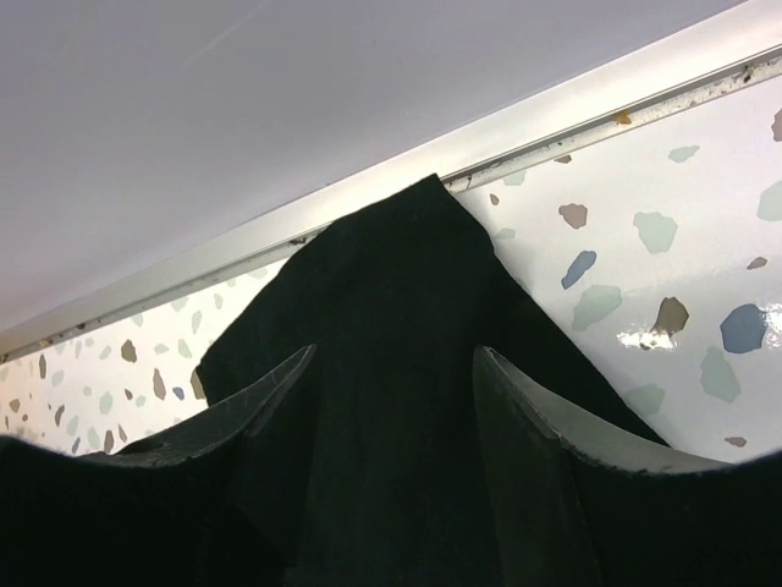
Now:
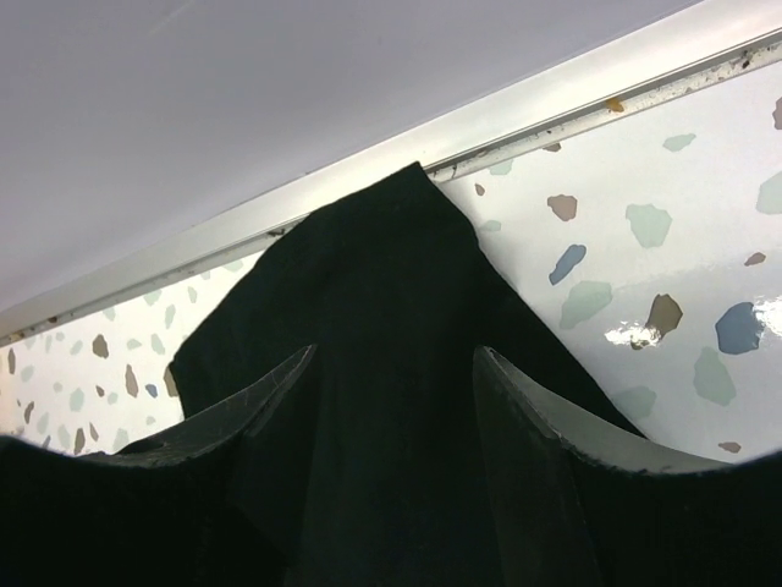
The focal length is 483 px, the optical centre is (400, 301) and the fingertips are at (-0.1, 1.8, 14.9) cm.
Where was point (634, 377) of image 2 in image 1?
[643, 375]
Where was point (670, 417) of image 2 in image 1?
[678, 413]
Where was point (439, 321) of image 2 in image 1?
[456, 324]
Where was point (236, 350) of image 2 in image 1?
[262, 354]
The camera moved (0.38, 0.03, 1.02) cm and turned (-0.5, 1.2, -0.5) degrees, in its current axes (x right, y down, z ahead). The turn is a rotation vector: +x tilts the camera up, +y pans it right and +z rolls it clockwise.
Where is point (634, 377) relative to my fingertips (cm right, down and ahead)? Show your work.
In image 1: (643, 375)
Lens distortion: small
Without the rotation = (643, 375) rotated by (0.5, -1.2, 0.5) degrees = (630, 372)
Parallax in y = 372 − 377 = -5 px, too small to triangulate
Depth by eye ≈ 15.4 cm
Right of the camera = (x − centre x) × depth ÷ focal length = (634 − 400) × 15.4 ÷ 483 = 7.5 cm
Down from the camera = (y − centre y) × depth ÷ focal length = (377 − 301) × 15.4 ÷ 483 = 2.4 cm
Offset = (right, down, depth) − fingertips = (7.5, 2.4, 15.4) − (-0.1, 1.8, 14.9) = (7.6, 0.6, 0.5) cm
Between the fingers? no
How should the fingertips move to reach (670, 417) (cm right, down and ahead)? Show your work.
In image 1: (678, 413)
Lens distortion: small
Without the rotation = (678, 413) rotated by (0.5, -1.2, 0.5) degrees = (663, 410)
Parallax in x = 663 − 670 = -7 px, too small to triangulate
Depth by eye ≈ 14.9 cm
Right of the camera = (x − centre x) × depth ÷ focal length = (670 − 400) × 14.9 ÷ 483 = 8.3 cm
Down from the camera = (y − centre y) × depth ÷ focal length = (417 − 301) × 14.9 ÷ 483 = 3.6 cm
Offset = (right, down, depth) − fingertips = (8.3, 3.6, 14.9) − (-0.1, 1.8, 14.9) = (8.4, 1.8, 0.0) cm
Between the fingers? no
